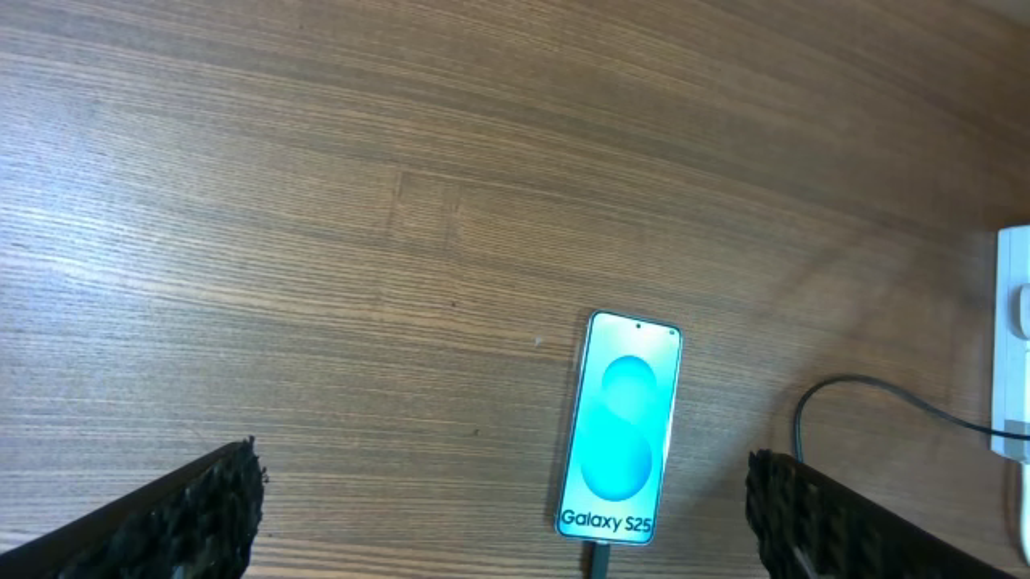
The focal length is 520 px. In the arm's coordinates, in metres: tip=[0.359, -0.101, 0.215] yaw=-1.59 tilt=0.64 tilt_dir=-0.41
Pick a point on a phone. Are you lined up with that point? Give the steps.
Phone: pixel (634, 344)
Going straight down, the gripper lands at: (408, 391)
Gap right in the image ≈ 0.147 m
Gap up in the image ≈ 0.031 m
Image right, in the arm's axes = (cos(yaw), sin(yaw)) = (cos(-1.59), sin(-1.59)) = (-0.019, -1.000)
Image up, in the arm's axes = (-sin(yaw), cos(yaw)) = (1.000, -0.019)
Move = gap right * image right + gap up * image up = 0.147 * (-0.019, -1.000) + 0.031 * (1.000, -0.019) = (0.028, -0.148) m
Goal = tip + move = (0.359, -0.101) + (0.028, -0.148) = (0.387, -0.249) m
Distance to move = sqrt(0.028^2 + (-0.148)^2) = 0.151 m
Lined up (within 0.02 m)? 0.151 >= 0.02, so no
